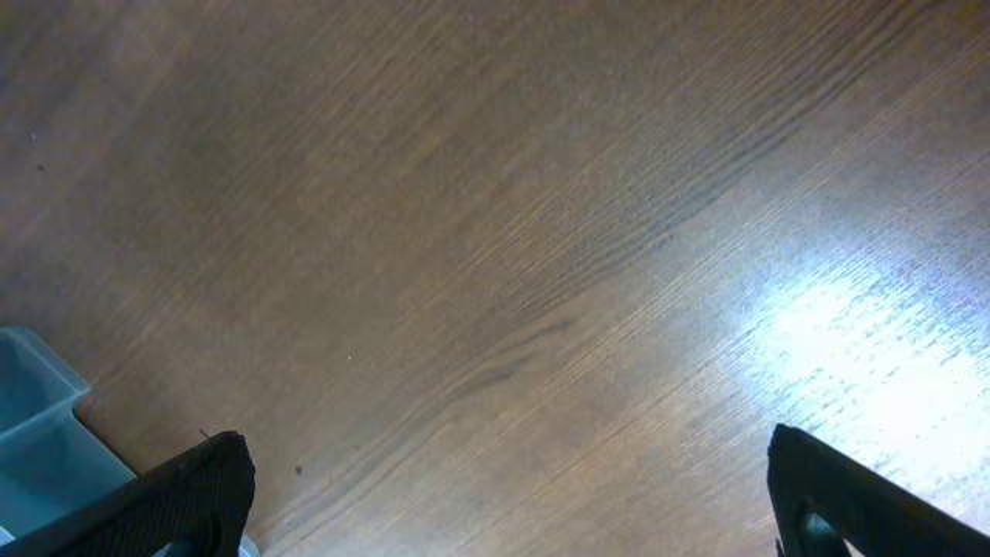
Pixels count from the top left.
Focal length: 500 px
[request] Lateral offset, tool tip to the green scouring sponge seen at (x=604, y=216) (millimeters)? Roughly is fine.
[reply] Can't see any green scouring sponge.
[request] Say whether the arm needs to shift left or right to align with the container seen at (x=37, y=418).
[reply] Left.
